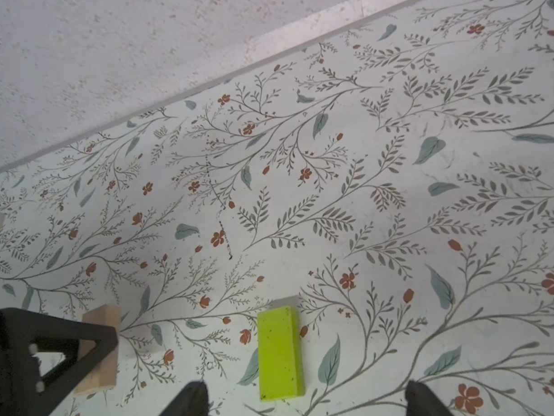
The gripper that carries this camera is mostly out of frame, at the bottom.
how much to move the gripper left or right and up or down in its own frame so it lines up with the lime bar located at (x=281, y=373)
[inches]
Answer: left by 1 inch, down by 4 inches
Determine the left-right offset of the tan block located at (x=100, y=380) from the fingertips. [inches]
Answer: left by 6 inches
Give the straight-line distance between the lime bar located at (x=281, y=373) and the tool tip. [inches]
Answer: 5 inches
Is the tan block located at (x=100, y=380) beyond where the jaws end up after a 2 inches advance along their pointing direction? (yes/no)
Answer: yes
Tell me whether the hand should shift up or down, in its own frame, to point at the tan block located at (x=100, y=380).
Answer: down
